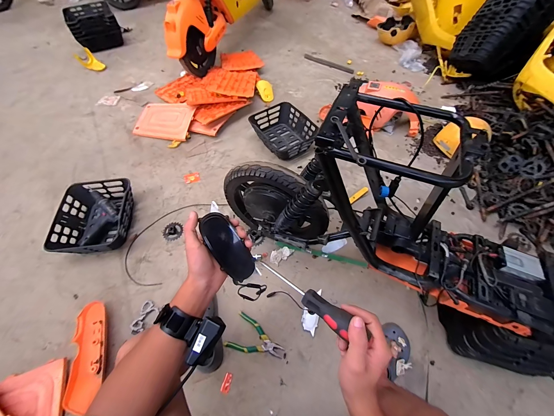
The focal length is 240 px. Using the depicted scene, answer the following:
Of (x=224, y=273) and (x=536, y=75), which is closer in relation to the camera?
(x=224, y=273)

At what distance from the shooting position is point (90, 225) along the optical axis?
1.045 meters

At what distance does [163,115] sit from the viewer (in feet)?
4.536

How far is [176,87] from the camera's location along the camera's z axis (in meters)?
1.577

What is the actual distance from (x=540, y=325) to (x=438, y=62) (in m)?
1.746

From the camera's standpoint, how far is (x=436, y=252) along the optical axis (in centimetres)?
67.0

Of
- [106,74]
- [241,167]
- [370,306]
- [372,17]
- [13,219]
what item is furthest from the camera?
[372,17]

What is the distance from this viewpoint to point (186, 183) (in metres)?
1.185

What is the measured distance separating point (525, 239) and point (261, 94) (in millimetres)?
1513

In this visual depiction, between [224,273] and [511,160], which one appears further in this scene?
[511,160]

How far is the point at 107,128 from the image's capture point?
1.412 m

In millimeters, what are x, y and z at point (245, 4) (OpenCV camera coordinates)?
(-225, -1475, 1740)

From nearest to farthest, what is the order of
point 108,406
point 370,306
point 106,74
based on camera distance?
point 108,406 → point 370,306 → point 106,74

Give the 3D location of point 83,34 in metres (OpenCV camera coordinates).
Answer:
(-1.405, -1.260, 1.745)

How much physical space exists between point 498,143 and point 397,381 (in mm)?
1252

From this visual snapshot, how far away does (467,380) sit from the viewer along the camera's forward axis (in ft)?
2.522

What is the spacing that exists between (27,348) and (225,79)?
1515 millimetres

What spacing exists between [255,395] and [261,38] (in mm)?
2319

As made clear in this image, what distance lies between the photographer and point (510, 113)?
125.6 cm

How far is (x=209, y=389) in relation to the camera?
29.59 inches

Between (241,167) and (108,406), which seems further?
(241,167)

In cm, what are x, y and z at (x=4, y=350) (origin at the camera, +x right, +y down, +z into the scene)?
(-93.1, 48.8, 82.0)

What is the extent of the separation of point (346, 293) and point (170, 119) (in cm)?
128.7
